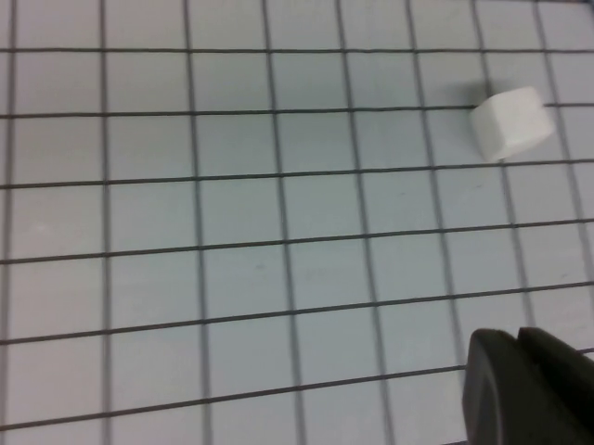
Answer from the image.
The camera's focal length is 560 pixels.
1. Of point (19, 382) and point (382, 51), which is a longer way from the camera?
Point (382, 51)
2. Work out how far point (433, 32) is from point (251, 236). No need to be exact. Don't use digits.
Twenty-two centimetres
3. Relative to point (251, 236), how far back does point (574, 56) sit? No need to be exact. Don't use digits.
Eleven centimetres
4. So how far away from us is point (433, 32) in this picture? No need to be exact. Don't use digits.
Forty-three centimetres
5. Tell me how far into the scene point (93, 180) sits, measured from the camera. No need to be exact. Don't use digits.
Thirty-four centimetres
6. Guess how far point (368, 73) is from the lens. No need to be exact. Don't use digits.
Forty-one centimetres
